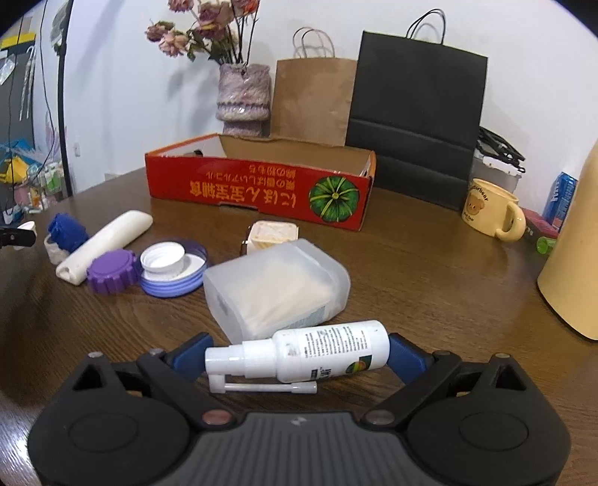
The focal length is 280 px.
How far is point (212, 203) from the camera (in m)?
0.364
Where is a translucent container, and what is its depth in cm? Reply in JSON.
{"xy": [285, 286], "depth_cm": 17.4}
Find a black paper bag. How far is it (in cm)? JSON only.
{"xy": [418, 93], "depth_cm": 40.5}
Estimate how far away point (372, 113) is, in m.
0.462
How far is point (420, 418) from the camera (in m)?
0.053
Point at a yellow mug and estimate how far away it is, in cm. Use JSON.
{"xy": [490, 211], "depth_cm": 37.5}
